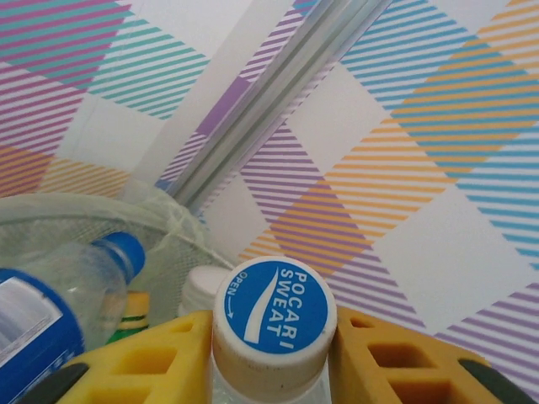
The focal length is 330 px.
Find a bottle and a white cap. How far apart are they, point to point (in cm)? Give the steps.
Bottle: pixel (62, 303), depth ≈ 12.8 cm
White cap: pixel (275, 309), depth ≈ 8.0 cm
Gap across the image ≈ 8.3 cm
Depth gap = 12.8 − 8.0 = 4.8 cm
Straight-line distance = √(gap across the image² + depth gap²) = √(8.3² + 4.8²) = 9.6 cm
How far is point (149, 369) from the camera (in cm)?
7.1
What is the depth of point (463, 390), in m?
0.056
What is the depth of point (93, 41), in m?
0.278
